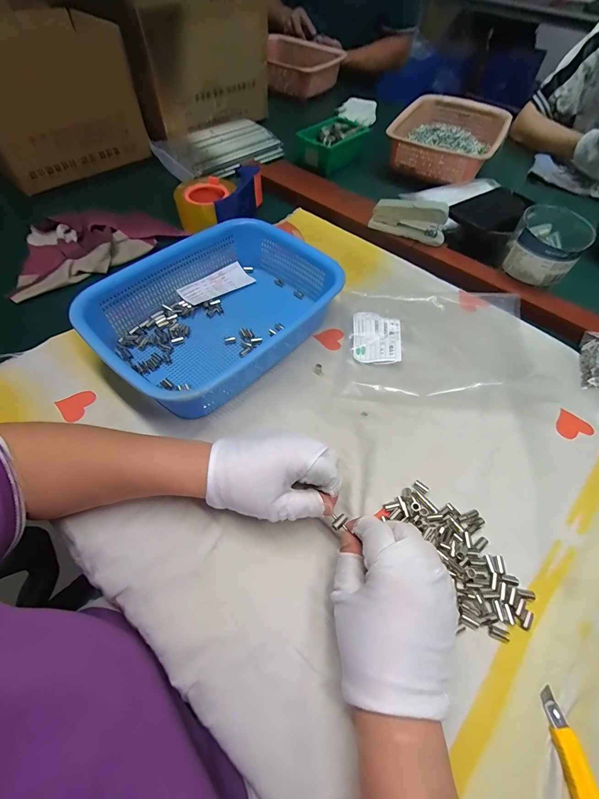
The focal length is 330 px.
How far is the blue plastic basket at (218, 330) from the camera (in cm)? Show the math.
Edges: (115, 373), (296, 237)
Physical size ≈ 28.5 cm
Size in pixels = √((296 - 115)² + (373 - 237)²) = 226 px
Depth = focal length × physical size / size in pixels = 330 × 28.5 / 226 = 41.6 cm
